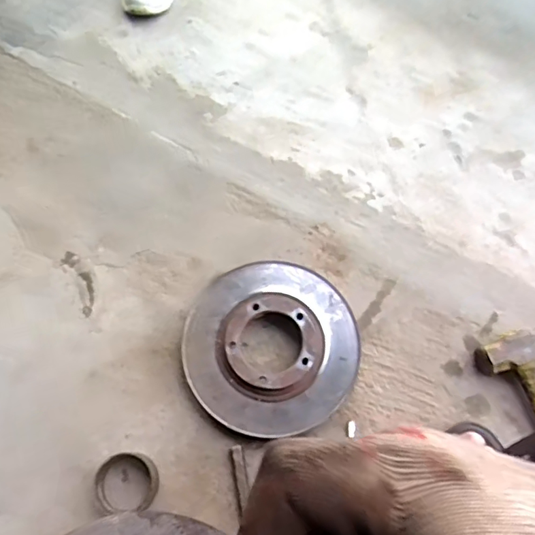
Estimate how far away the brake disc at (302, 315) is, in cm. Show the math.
Edge pixels: (180, 349), (360, 349)
True size ≈ 25.6 cm
Size in the image = 360 - 180 = 180 px
Focal length ≈ 500 px
Distance = focal length × true size / size in the image = 500 × 25.6 / 180 = 71.1 cm
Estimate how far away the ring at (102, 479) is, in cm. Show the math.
Edge pixels: (94, 483), (159, 483)
True size ≈ 8.5 cm
Size in the image = 159 - 94 = 65 px
Distance = focal length × true size / size in the image = 500 × 8.5 / 65 = 65.4 cm
